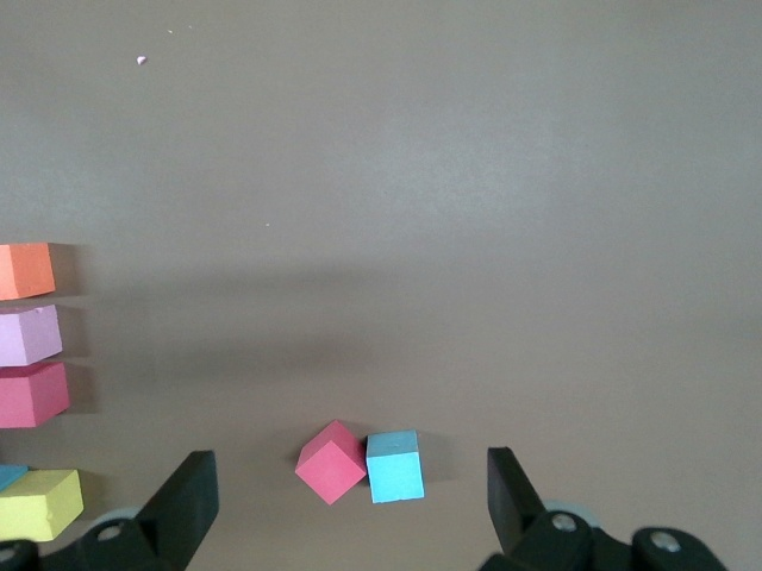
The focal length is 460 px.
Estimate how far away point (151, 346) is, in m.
0.567
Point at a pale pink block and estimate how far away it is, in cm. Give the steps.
Pixel: (30, 333)
Endpoints: (27, 307), (31, 363)
Size in the image = sqrt((31 - 27)^2 + (363 - 307)^2) = 56 px
True size: about 6.3 cm
Distance = focal length * true size / size in the image = 460 * 6.3 / 56 = 51.8 cm
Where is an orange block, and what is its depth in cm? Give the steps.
Pixel: (25, 262)
Endpoints: (25, 244), (27, 297)
Size in the image = sqrt((27 - 25)^2 + (297 - 244)^2) = 53 px
True size: about 5.8 cm
Distance = focal length * true size / size in the image = 460 * 5.8 / 53 = 50.3 cm
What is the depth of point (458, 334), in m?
0.567
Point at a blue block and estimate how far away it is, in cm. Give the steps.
Pixel: (393, 457)
Endpoints: (389, 432), (398, 500)
Size in the image = sqrt((398 - 389)^2 + (500 - 432)^2) = 69 px
True size: about 7.9 cm
Distance = focal length * true size / size in the image = 460 * 7.9 / 69 = 52.7 cm
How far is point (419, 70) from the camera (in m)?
0.520
